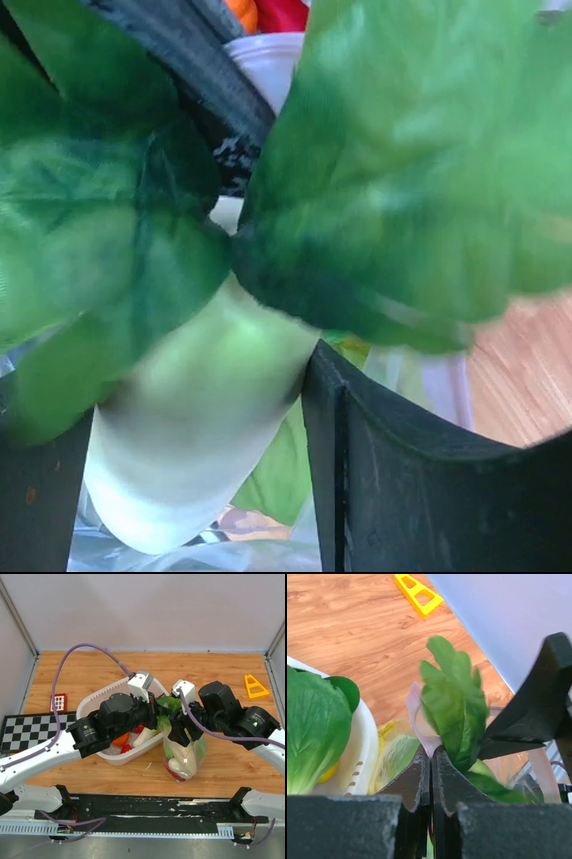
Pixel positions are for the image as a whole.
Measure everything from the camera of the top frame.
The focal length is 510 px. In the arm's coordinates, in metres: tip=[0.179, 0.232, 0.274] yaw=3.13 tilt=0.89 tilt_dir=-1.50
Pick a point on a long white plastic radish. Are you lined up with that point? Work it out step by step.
Long white plastic radish: at (197, 442)
Spot straight below the gripper: (199, 344)
Offset right in the image ≈ 0.002 m
Offset up in the image ≈ -0.022 m
Image right, in the arm's axes = (cos(yaw), sin(yaw)) = (cos(3.13), sin(3.13)) = (-1.000, 0.012)
Image up, in the arm's axes = (-sin(yaw), cos(yaw)) = (-0.012, -1.000)
Move = offset right * image right + offset up * image up = 0.002 * (-1.000, 0.012) + (-0.022) * (-0.012, -1.000) = (-0.002, 0.022) m
New position = tip + move = (0.179, 0.232) + (-0.002, 0.022) = (0.177, 0.254) m
Distance to move = sqrt((-0.002)^2 + 0.022^2) = 0.022 m
Lined up (within 0.02 m)? 0.022 >= 0.02, so no
